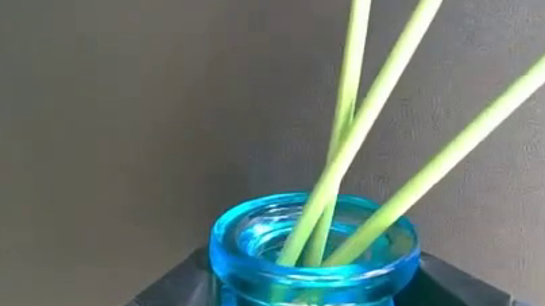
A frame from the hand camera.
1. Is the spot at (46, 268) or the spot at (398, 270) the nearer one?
The spot at (398, 270).
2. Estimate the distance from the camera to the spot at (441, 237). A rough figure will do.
Roughly 146 mm.
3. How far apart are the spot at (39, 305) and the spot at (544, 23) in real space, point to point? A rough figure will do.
Roughly 195 mm.
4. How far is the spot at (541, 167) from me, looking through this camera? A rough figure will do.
Roughly 142 mm.
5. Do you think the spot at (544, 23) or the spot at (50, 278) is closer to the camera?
The spot at (544, 23).
